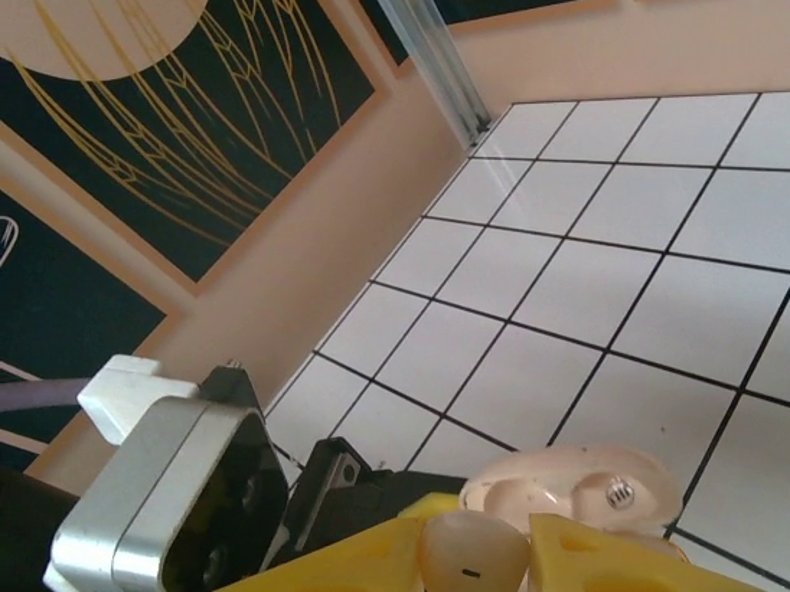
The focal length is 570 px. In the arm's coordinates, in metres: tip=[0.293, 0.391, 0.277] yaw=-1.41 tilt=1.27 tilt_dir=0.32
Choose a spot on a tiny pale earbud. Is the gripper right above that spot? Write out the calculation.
Tiny pale earbud: pixel (472, 555)
Going straight down, the gripper lands at: (473, 548)
Error right in the picture ≈ 0.004 m
Error up in the picture ≈ -0.005 m
Picture right, in the arm's axes = (cos(yaw), sin(yaw)) = (cos(-1.41), sin(-1.41)) = (0.160, -0.987)
Picture up, in the arm's axes = (-sin(yaw), cos(yaw)) = (0.987, 0.160)
Move = error right × picture right + error up × picture up = 0.004 × (0.160, -0.987) + (-0.005) × (0.987, 0.160) = (-0.004, -0.005) m
New position = tip + move = (0.293, 0.391) + (-0.004, -0.005) = (0.289, 0.386) m
Distance to move = √((-0.004)² + (-0.005)²) = 0.006 m
Lined up (within 0.02 m)? 0.006 < 0.02, so yes
